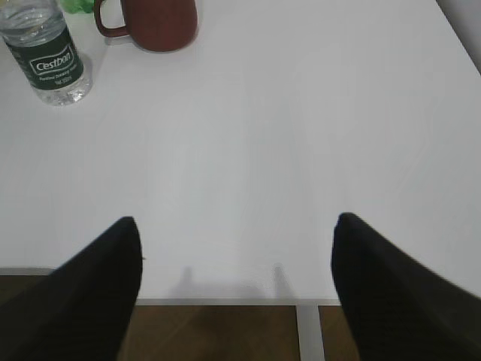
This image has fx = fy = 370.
The horizontal offset in the image from the tool tip to the bottle seen at column 34, row 30 is 181 millimetres to the left.
In the pointing direction, the distance still to close between the jaws and the bottle seen at column 34, row 30 is 265 millimetres.
To line up on the bottle seen at column 34, row 30, the camera view shows the gripper should go up.
